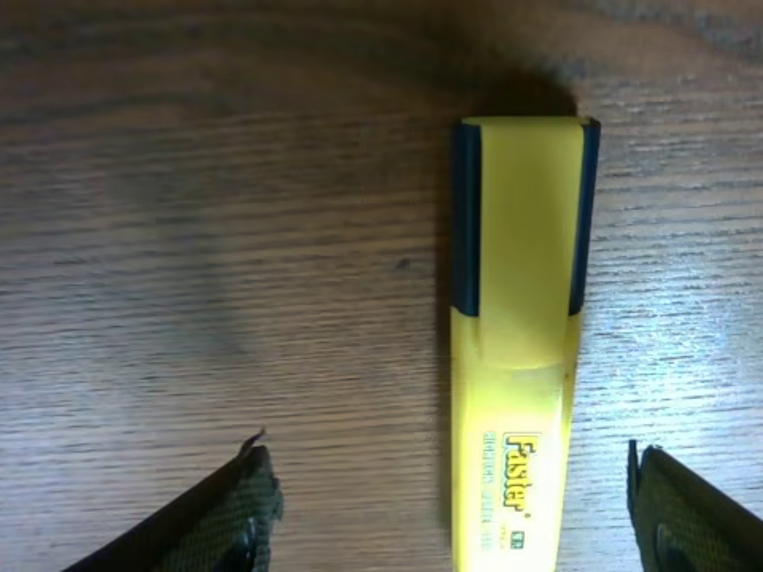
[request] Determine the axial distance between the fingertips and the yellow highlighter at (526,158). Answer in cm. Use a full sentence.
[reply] To be level with the yellow highlighter at (526,158), the gripper must still advance 0.9 centimeters.
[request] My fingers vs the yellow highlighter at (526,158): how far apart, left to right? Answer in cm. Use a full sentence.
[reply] The lateral move that lines the hand up with the yellow highlighter at (526,158) is 1.1 centimeters right.
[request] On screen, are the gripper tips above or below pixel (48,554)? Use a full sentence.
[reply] In the photo, the gripper tips are above pixel (48,554).
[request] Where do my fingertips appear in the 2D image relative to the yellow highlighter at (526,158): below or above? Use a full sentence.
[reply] In the 2D image, the fingertips are below the yellow highlighter at (526,158).
